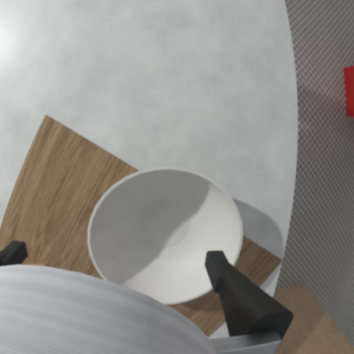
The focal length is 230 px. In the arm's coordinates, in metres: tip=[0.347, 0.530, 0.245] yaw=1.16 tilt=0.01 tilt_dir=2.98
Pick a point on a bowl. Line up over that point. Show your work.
Bowl: pixel (163, 232)
Spot straight below the gripper: (133, 187)
Gap right in the picture ~ 0.038 m
Gap up in the picture ~ -0.064 m
Picture right, in the arm's axes = (cos(yaw), sin(yaw)) = (cos(1.16), sin(1.16)) = (0.399, 0.917)
Picture up, in the arm's axes = (-sin(yaw), cos(yaw)) = (-0.917, 0.399)
Move = gap right * picture right + gap up * picture up = 0.038 * (0.399, 0.917) + (-0.064) * (-0.917, 0.399) = (0.074, 0.009) m
Goal = tip + move = (0.347, 0.530) + (0.074, 0.009) = (0.421, 0.539) m
Length of the move = sqrt(0.074**2 + 0.009**2) = 0.075 m
Lined up to begin with (within 0.02 m)? 0.075 >= 0.02, so no
